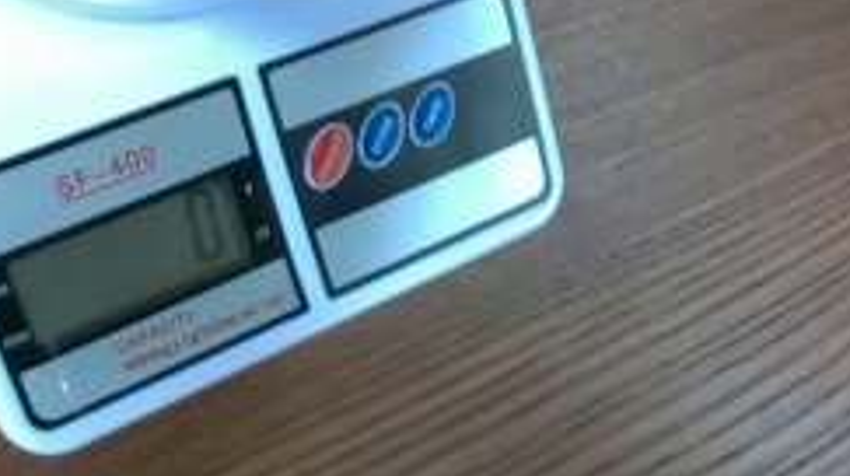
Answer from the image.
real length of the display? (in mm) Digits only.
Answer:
51
